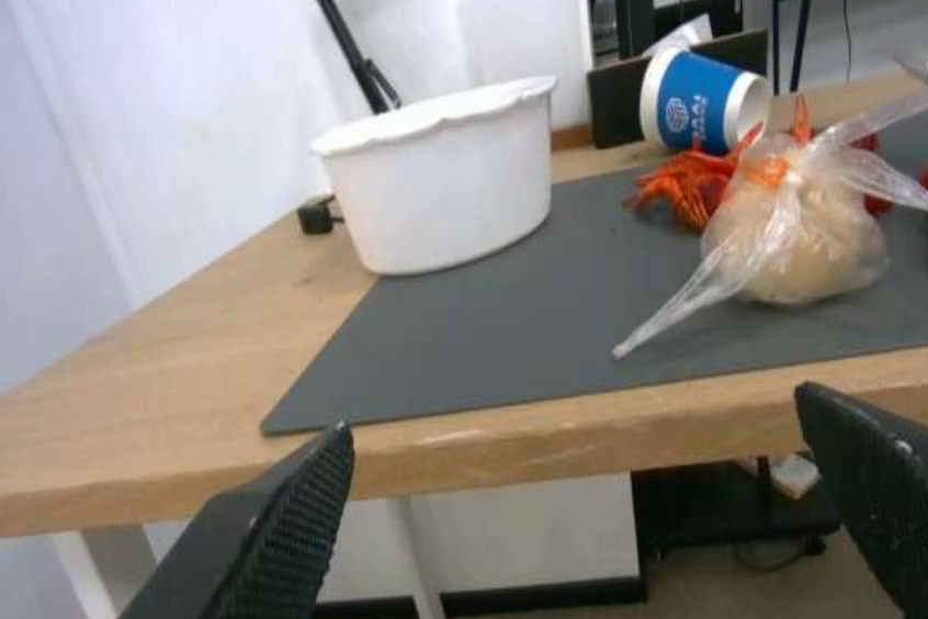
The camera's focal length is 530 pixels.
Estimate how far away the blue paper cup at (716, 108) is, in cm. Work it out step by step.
True span ≈ 13.3 cm
Edge pixels: (641, 88), (767, 122)
Span in the image = √((767 − 641)² + (122 − 88)²) = 131 px
Depth = focal length × true span ÷ span in the image = 530 × 13.3 ÷ 131 = 53.8 cm
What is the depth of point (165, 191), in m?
0.93
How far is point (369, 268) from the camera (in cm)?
48.0
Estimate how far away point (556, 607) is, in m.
1.17
